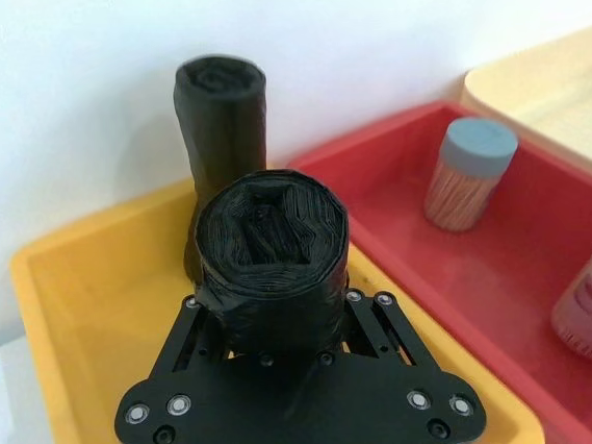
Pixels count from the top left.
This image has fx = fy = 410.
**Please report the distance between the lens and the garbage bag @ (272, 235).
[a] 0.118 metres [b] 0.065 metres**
[a] 0.118 metres

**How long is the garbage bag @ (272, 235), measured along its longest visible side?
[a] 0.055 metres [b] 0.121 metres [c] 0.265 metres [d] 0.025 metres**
[a] 0.055 metres

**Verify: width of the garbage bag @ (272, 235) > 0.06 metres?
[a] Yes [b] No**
[b] No

